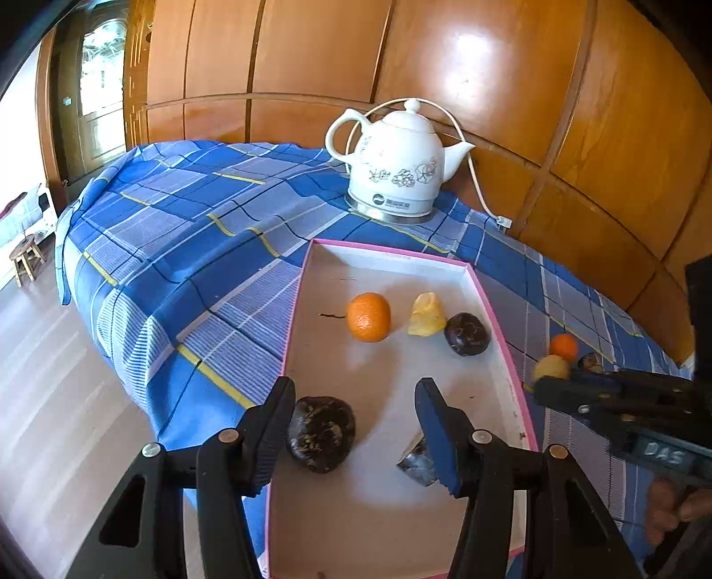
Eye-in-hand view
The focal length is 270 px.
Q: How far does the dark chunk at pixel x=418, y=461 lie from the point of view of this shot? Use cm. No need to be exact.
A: 14 centimeters
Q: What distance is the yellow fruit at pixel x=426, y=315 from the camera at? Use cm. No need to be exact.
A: 23 centimeters
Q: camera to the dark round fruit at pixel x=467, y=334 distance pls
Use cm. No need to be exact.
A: 23 centimeters
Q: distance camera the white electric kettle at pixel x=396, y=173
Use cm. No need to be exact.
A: 35 centimeters
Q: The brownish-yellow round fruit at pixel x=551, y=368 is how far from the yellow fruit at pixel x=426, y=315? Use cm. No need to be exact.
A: 12 centimeters
